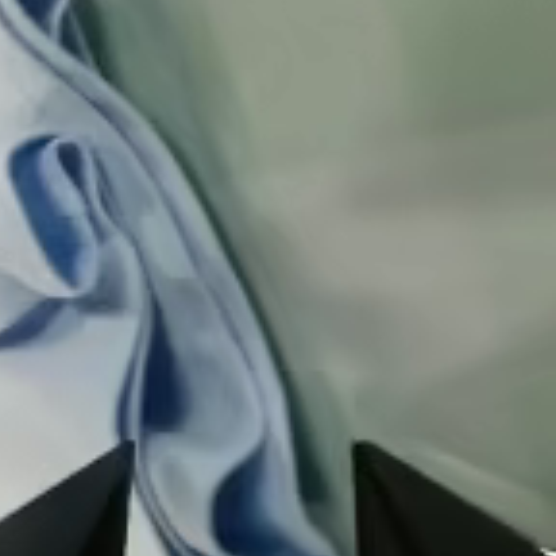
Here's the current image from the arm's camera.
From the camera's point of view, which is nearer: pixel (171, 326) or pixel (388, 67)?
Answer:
pixel (388, 67)
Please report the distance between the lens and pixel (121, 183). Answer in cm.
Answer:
18.2
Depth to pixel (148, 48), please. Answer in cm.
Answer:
17.8
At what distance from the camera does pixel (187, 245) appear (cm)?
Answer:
18.0
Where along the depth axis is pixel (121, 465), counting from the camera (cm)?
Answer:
17.7
